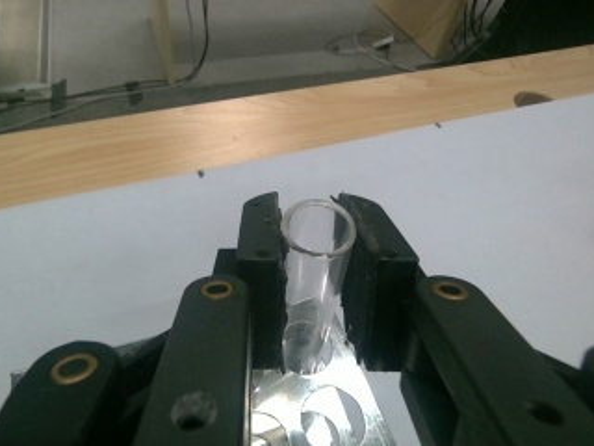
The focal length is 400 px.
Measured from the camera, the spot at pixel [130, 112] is 134.2 centimetres away.
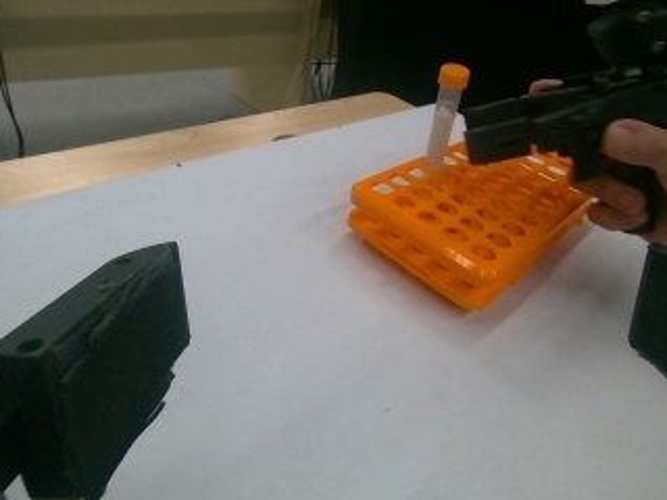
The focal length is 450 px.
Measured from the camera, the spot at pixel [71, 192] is 35.7 centimetres away.
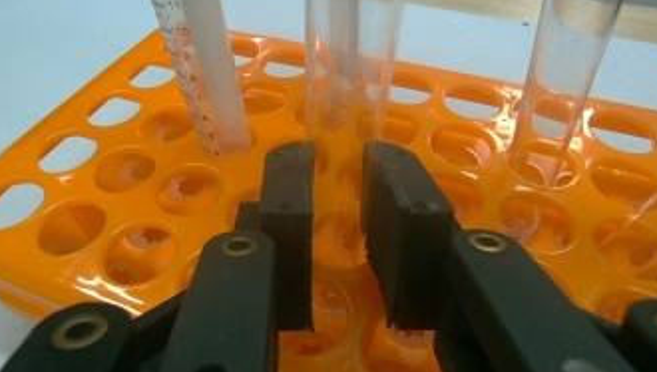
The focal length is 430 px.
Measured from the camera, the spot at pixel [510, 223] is 11.8 centimetres away.
